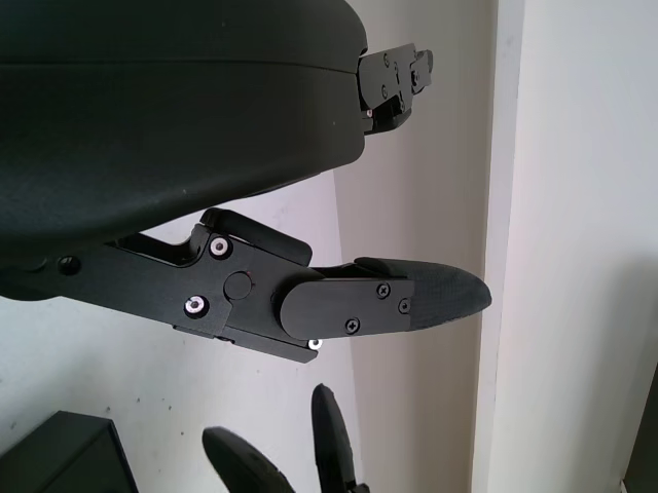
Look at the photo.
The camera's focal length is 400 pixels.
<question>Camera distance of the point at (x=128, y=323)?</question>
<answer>Roughly 252 mm.</answer>
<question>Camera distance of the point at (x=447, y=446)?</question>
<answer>Roughly 677 mm.</answer>
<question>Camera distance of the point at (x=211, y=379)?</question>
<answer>Roughly 340 mm.</answer>
